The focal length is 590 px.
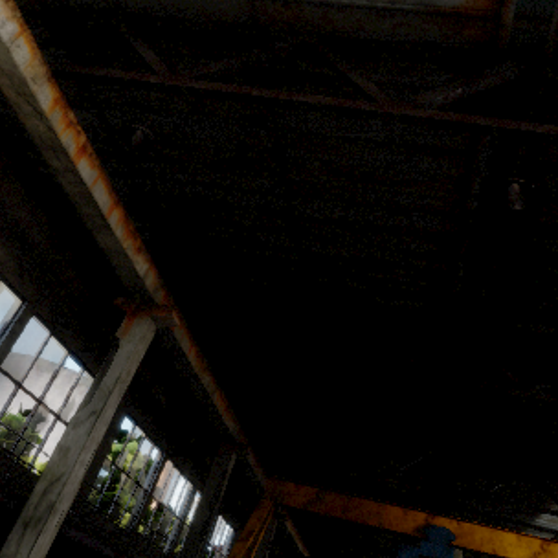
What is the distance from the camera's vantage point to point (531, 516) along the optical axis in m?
22.9

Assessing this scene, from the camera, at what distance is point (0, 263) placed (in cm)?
1225

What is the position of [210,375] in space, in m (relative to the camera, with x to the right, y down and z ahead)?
(-1.59, 2.38, 15.38)

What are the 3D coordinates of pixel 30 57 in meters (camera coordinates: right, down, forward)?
(-2.99, -2.76, 7.63)

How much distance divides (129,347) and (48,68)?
5316mm

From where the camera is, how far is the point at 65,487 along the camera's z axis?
10.2 metres

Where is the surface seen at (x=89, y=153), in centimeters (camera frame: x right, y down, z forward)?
(-271, -189, 908)

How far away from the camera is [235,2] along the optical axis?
778cm

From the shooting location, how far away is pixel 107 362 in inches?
452

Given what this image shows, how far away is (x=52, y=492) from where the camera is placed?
1020 centimetres

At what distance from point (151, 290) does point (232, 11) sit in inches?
221

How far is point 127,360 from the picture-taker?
37.2 feet

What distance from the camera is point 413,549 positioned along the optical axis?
619 inches

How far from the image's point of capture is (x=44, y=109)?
805 cm
